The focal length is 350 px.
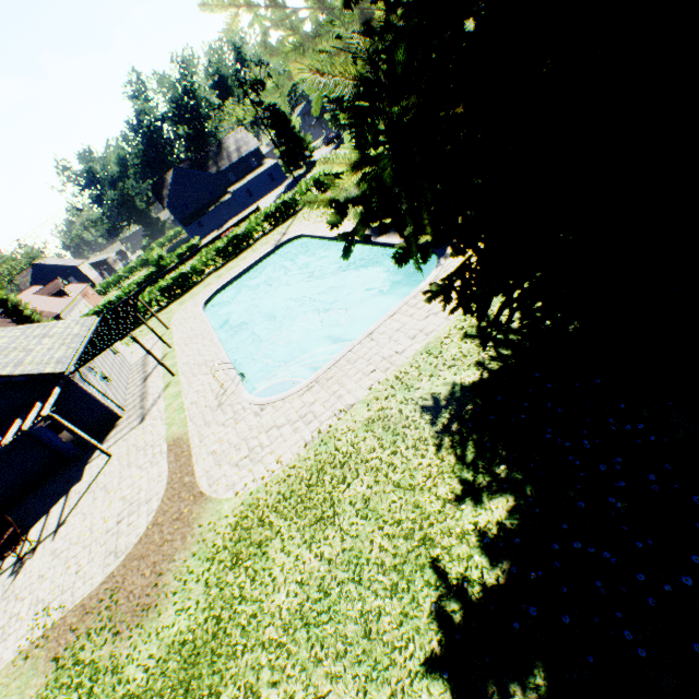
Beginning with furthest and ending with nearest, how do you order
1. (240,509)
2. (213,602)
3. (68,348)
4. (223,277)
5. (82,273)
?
(82,273) → (223,277) → (68,348) → (240,509) → (213,602)

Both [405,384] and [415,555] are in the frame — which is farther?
[405,384]

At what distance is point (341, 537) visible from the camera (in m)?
7.11

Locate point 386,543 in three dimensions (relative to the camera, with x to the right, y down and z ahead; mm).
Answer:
(694, 3677, 6629)

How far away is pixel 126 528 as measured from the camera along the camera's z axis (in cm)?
1094

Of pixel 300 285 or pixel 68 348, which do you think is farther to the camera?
pixel 300 285

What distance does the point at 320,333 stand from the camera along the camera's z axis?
63.0 feet

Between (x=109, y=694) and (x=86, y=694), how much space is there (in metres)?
0.80

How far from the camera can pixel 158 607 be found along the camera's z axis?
801 centimetres

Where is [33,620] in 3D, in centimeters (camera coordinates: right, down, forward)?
(-893, 767, 988)

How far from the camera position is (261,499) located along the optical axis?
9.05 meters

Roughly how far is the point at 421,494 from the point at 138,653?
700 cm

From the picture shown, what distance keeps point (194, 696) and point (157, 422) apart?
36.9ft

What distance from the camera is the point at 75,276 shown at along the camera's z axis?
70.9m

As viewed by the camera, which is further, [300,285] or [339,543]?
[300,285]

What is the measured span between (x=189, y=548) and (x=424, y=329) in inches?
351

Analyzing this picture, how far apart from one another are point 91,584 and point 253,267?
23.7 m

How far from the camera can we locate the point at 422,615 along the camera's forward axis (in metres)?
5.55

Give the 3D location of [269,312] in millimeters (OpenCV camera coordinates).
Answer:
(-6176, -2815, 26891)

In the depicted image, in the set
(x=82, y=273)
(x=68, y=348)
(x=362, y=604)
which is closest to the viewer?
(x=362, y=604)

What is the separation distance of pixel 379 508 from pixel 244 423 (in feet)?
21.2

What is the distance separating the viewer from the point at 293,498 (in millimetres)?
8562

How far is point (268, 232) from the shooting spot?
36.1 meters
